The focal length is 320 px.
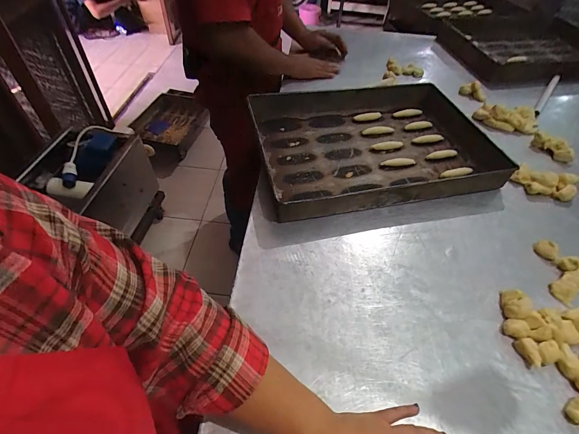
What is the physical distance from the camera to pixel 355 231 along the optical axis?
60.4 centimetres

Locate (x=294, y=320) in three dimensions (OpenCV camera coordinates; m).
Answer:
(0.007, 0.155, 0.484)

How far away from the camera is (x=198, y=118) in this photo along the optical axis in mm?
1970

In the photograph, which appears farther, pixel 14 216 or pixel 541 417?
pixel 541 417

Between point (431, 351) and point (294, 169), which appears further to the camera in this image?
point (294, 169)

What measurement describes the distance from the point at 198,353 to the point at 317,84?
3.008 feet

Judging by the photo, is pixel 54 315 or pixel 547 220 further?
pixel 547 220

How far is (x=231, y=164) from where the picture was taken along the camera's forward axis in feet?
4.800

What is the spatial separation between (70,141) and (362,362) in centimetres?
148.8

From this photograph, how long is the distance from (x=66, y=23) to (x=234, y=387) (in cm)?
220.0

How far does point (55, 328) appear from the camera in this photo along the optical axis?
0.190 m

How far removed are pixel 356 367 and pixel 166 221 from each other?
5.001 ft

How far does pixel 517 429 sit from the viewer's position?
0.411 m

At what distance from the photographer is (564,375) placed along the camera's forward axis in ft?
1.485

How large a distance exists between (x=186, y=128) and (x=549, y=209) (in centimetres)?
195.0

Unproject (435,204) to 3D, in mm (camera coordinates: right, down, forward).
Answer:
(302, -26, 671)

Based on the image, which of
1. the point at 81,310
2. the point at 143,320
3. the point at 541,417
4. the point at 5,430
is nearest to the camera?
the point at 5,430

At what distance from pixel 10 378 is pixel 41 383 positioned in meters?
0.017

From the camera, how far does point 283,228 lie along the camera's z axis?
60.3cm

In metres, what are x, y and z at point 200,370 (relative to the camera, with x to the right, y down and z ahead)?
(-0.086, 0.147, 0.310)

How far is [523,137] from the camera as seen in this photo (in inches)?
33.88

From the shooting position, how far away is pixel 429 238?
612 mm

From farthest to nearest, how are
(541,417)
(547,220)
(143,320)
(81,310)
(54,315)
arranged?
1. (547,220)
2. (541,417)
3. (143,320)
4. (81,310)
5. (54,315)
